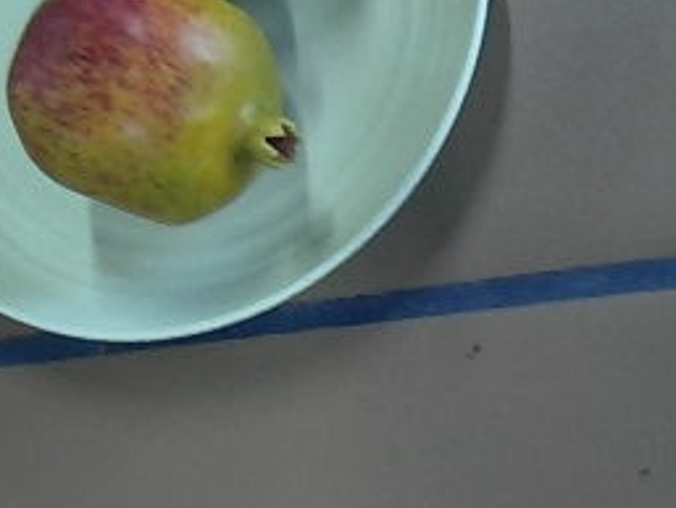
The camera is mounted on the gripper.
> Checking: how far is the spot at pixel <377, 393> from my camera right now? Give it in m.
0.372
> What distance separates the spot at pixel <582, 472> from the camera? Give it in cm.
35.0
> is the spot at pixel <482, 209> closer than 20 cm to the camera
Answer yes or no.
no
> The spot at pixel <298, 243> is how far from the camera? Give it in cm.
37.6
